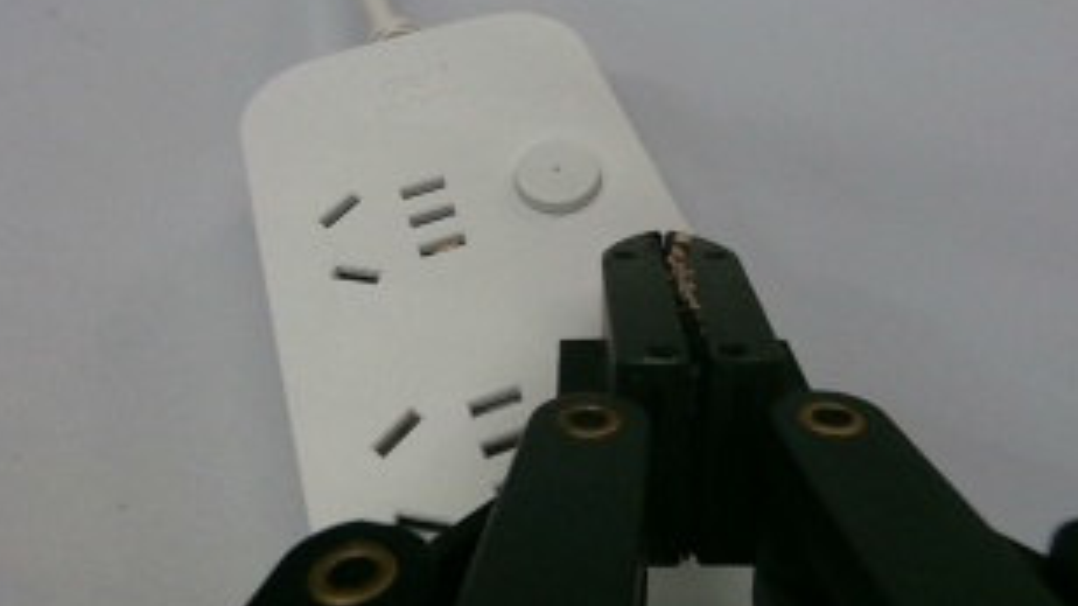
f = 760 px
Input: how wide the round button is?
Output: The round button: about 0.6 inches.
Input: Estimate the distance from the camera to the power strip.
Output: About 4.7 inches from the camera.
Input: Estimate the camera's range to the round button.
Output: 5.1 inches or so.
